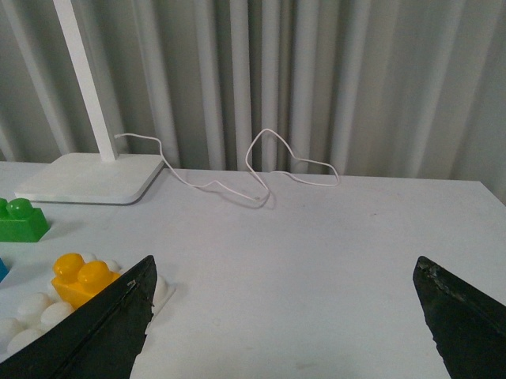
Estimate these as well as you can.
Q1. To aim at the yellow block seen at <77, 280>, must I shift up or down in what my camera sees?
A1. Down

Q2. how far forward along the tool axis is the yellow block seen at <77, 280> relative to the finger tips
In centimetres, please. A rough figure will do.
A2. Roughly 13cm

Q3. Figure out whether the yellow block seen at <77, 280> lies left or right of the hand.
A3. Left

